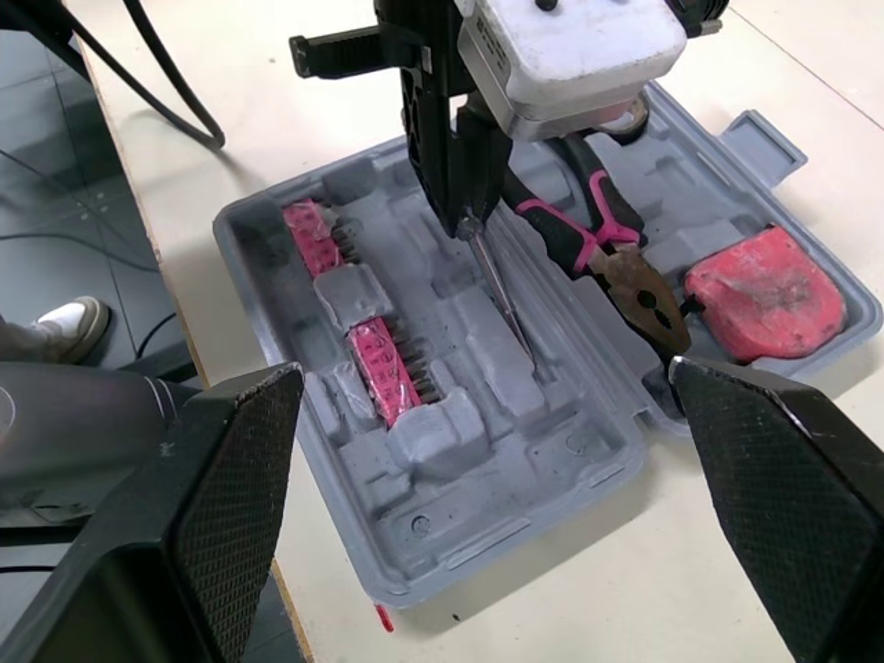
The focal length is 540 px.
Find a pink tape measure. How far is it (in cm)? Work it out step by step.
Position in the image: (758, 285)
Edge pixels: (730, 246), (806, 355)
Apparent size = sqrt((806 - 730)**2 + (355 - 246)**2) = 133 px
True size ~ 5.8 cm
Depth = focal length * true size / apparent size = 540 * 5.8 / 133 = 23.5 cm
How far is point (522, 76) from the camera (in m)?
0.108
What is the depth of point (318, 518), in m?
0.220
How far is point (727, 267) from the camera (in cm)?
24.1
